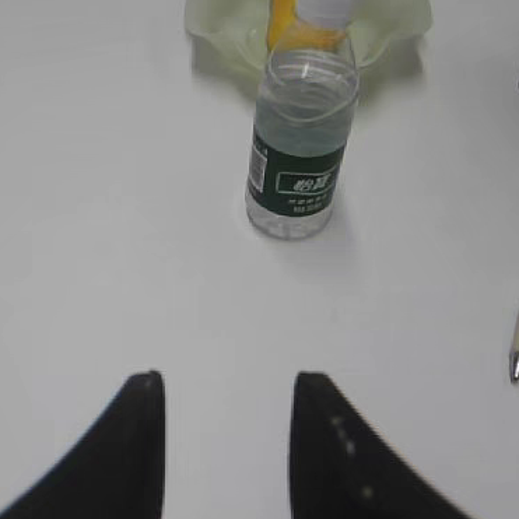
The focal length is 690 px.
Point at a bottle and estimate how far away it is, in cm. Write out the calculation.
Pixel: (309, 87)
Opposite edges: (258, 91), (352, 113)
Size in pixels = √((352 - 258)² + (113 - 91)²) = 97 px
Real size ≈ 5.4 cm
Depth = focal length × real size / size in pixels = 690 × 5.4 / 97 = 38.4 cm
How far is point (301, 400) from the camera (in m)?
0.106
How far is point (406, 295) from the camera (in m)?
0.424
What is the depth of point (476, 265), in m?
0.442
